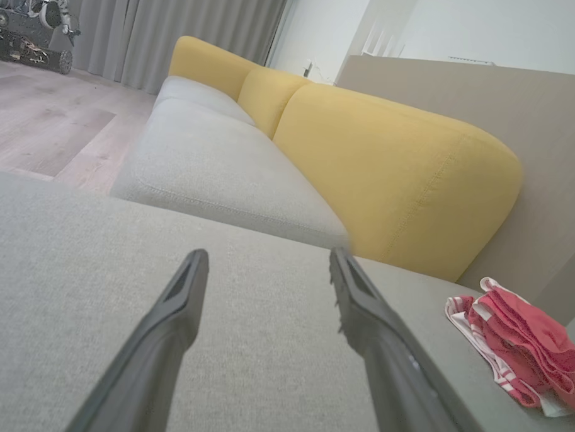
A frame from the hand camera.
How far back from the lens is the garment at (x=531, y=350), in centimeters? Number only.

35.1

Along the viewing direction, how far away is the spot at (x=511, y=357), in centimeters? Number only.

38.8

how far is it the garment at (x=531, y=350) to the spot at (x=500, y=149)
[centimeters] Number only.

52.6

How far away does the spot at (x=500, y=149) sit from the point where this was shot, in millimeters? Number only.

728

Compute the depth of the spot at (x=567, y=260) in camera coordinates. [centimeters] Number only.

68.7

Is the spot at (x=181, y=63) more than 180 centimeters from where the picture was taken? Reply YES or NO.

YES

